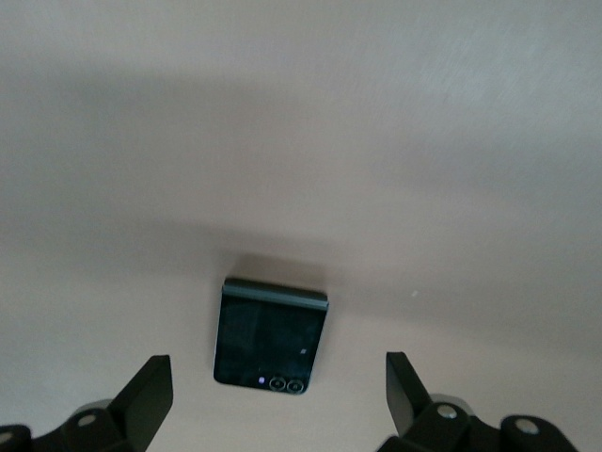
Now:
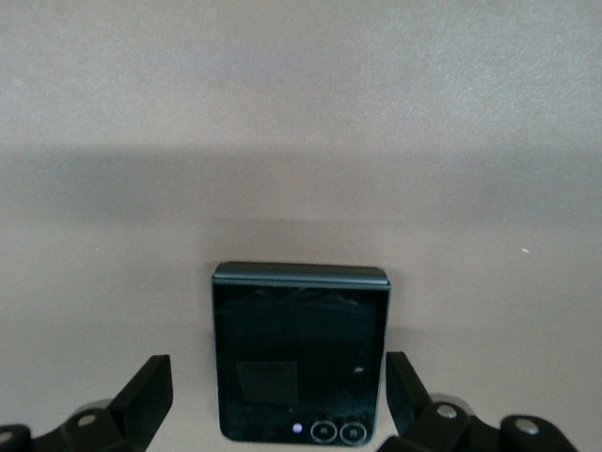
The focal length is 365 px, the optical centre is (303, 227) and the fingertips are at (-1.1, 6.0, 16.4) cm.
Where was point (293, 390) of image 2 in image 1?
[262, 358]
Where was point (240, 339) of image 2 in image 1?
[234, 326]
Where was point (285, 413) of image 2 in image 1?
[255, 371]
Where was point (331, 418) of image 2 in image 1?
[283, 376]
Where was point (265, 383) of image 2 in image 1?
[246, 352]
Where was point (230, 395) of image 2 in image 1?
[223, 356]
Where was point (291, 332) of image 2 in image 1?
[266, 326]
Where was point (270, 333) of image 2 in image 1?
[253, 325]
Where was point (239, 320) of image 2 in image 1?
[235, 315]
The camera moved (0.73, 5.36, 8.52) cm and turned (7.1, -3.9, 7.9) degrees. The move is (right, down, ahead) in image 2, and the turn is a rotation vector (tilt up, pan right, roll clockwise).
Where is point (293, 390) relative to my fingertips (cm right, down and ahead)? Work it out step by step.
In image 1: (262, 358)
Lens distortion: small
Without the rotation = (262, 358) rotated by (-7.1, 3.9, -7.9) degrees = (308, 414)
Parallax in y = 414 - 390 = 24 px
Pixels from centre = 414 - 227 = 187 px
Depth = (focal length × move down - pixels from centre × move ahead) / parallax = (365 × 5.36 - 187 × 8.52) / 24 = (1956.4 - 1593.24) / 24 = 363.16 / 24 = 15.1 cm
Right of the camera = (x - centre x) × depth / focal length = (293 - 303) × 15.1 / 365 = -0.4 cm
Down from the camera = (y - centre y) × depth / focal length = (390 - 227) × 15.1 / 365 = 6.7 cm
From the fingertips = (right, down, depth) - fingertips = (-0.4, 6.7, 15.1) - (-1.1, 6.0, 16.4) = (0.7, 0.7, -1.3) cm
Would the fingertips close on that exact spot? yes
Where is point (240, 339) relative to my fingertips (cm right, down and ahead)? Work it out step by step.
In image 1: (234, 326)
Lens distortion: small
Without the rotation = (234, 326) rotated by (-7.1, 3.9, -7.9) degrees = (275, 382)
Parallax in y = 382 - 339 = 43 px
Pixels from centre = 382 - 227 = 155 px
Depth = (focal length × move down - pixels from centre × move ahead) / parallax = (365 × 5.36 - 155 × 8.52) / 43 = (1956.4 - 1320.6) / 43 = 635.8 / 43 = 14.8 cm
Right of the camera = (x - centre x) × depth / focal length = (240 - 303) × 14.8 / 365 = -2.6 cm
Down from the camera = (y - centre y) × depth / focal length = (339 - 227) × 14.8 / 365 = 4.5 cm
From the fingertips = (right, down, depth) - fingertips = (-2.6, 4.5, 14.8) - (-1.1, 6.0, 16.4) = (-1.5, -1.5, -1.6) cm
Would the fingertips close on that exact spot? maybe
